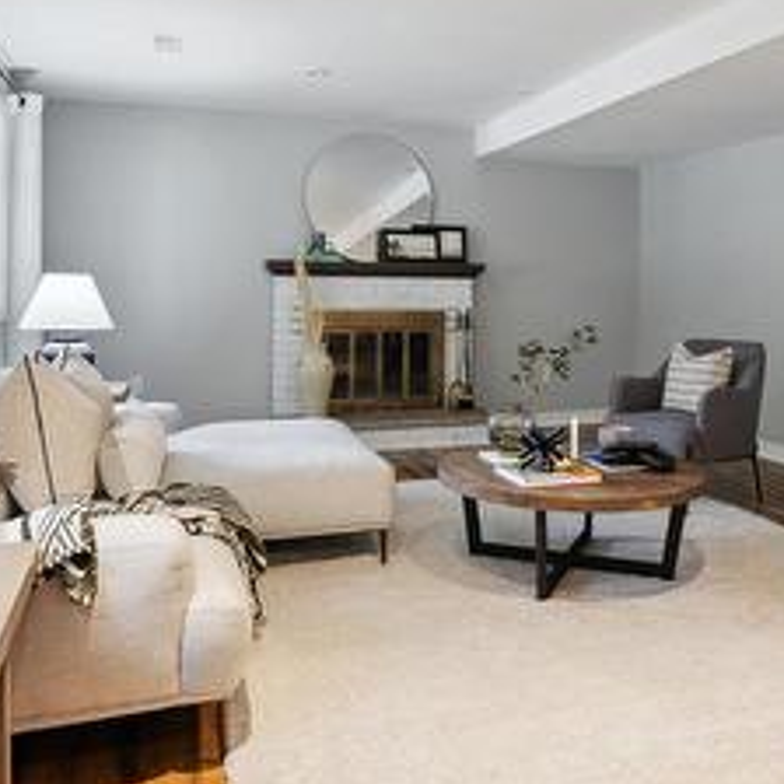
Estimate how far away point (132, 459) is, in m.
2.570
